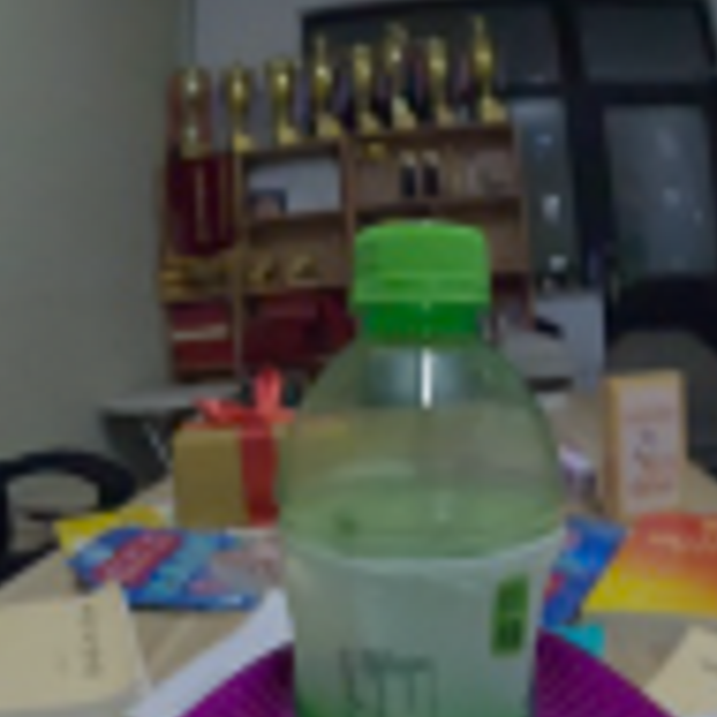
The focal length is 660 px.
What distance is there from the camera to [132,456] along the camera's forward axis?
2.770m

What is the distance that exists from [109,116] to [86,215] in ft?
1.699

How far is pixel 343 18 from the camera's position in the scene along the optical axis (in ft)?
10.916

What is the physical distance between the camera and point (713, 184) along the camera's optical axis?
10.142 ft

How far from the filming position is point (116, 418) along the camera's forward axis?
8.808 feet

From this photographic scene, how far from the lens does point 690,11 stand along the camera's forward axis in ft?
9.964

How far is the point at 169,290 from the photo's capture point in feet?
10.781

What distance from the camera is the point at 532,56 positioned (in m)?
3.204

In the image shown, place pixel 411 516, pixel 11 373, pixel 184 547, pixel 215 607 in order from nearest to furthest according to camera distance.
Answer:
pixel 411 516 < pixel 215 607 < pixel 184 547 < pixel 11 373

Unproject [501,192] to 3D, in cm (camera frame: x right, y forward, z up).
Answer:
(70.8, 318.7, 83.8)

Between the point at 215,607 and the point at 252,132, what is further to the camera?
the point at 252,132

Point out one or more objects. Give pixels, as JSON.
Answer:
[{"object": "clear plastic bottle", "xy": [418, 607]}]

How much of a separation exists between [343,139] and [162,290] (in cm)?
118.0

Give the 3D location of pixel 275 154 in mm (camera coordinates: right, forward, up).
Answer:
(-446, 3317, 1060)

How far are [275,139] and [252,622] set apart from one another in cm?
318.1

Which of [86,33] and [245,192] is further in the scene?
[245,192]

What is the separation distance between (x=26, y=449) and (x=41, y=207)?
0.881 meters

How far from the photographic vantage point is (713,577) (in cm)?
42.8
